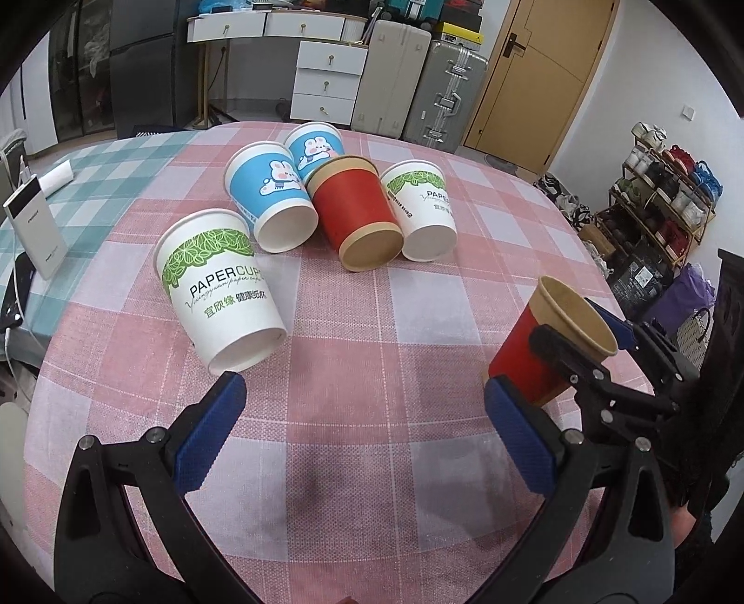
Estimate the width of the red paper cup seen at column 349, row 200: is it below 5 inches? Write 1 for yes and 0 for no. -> 1
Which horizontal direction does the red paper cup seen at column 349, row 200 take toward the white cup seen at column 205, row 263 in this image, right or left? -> left
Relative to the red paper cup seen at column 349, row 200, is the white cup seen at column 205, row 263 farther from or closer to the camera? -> closer
